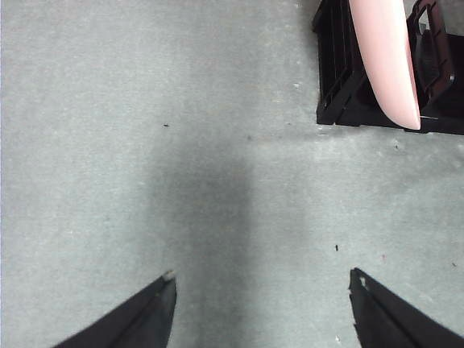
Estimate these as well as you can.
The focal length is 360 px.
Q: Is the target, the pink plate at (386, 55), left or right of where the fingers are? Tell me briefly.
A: My answer: right.
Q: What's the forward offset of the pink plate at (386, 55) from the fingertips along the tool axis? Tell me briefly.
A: 5.1 inches.
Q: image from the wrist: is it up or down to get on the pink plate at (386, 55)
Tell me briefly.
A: Needs to go up.
